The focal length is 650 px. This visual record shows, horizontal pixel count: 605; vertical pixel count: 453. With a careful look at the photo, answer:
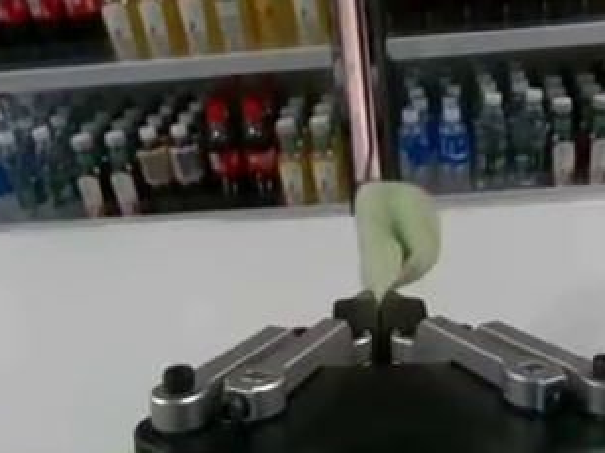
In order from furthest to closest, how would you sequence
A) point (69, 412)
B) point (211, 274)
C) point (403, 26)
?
point (403, 26) > point (211, 274) > point (69, 412)

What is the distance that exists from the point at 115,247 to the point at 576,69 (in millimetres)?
1235

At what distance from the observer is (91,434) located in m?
0.337

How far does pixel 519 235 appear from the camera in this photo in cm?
42.5

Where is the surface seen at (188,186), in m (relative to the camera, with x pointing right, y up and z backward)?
(-0.237, 0.087, -1.424)

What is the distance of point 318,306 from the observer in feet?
1.294

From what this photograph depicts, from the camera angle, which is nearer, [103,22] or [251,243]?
[251,243]

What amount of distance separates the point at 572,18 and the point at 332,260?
3.169 ft

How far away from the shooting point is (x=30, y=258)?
49.8 cm

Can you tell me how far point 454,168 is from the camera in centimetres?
131.2

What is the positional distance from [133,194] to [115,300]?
1.040 metres

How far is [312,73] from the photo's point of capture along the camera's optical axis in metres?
1.478

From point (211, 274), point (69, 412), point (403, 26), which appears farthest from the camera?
point (403, 26)

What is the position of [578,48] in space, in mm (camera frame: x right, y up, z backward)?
(630, 408, -1403)

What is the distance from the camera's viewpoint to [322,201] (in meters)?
1.378

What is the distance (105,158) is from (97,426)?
3.866 feet

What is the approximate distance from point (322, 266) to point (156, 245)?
13.1 cm

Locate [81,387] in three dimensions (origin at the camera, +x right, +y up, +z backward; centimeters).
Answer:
(-11.7, -8.6, -36.9)

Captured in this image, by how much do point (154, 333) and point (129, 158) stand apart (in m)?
1.084

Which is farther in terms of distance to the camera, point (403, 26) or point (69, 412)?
point (403, 26)

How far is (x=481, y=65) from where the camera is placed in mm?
1419

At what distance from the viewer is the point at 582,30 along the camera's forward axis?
113.8 centimetres

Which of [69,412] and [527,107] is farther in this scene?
[527,107]
